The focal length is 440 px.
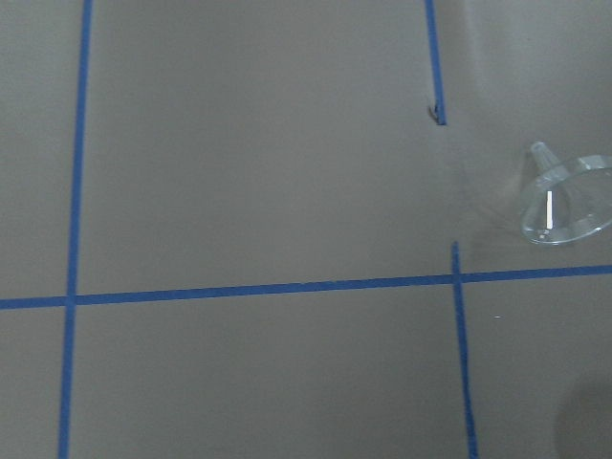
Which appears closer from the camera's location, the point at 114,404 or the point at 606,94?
the point at 114,404

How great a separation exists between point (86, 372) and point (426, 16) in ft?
1.791

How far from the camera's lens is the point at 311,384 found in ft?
1.482

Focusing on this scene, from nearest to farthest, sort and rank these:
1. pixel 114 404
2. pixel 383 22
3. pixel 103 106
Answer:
pixel 114 404
pixel 103 106
pixel 383 22

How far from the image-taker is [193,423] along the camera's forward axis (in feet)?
1.444

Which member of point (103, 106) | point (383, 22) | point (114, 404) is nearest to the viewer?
point (114, 404)

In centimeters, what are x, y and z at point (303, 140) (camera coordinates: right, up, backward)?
(-0.3, 10.2, -49.5)

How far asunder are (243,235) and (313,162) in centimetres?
11.2

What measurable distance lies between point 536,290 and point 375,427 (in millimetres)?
228

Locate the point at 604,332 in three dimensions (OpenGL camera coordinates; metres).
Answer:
(0.323, -0.109, -0.478)

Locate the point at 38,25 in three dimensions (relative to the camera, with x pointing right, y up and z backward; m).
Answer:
(-0.302, 0.233, -0.498)

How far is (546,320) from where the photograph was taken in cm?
47.7

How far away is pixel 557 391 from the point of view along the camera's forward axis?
1.524 ft

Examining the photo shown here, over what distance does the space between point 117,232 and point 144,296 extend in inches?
2.91

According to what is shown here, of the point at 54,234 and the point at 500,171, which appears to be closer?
the point at 54,234

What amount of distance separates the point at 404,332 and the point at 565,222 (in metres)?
0.223

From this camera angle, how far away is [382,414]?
451 mm

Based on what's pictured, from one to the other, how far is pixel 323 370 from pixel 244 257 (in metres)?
0.143

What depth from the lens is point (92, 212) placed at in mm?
468

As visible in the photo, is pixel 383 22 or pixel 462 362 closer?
pixel 462 362

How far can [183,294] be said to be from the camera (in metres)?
0.460

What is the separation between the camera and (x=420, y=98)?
1.680 ft

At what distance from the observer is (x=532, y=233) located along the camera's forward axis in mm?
492
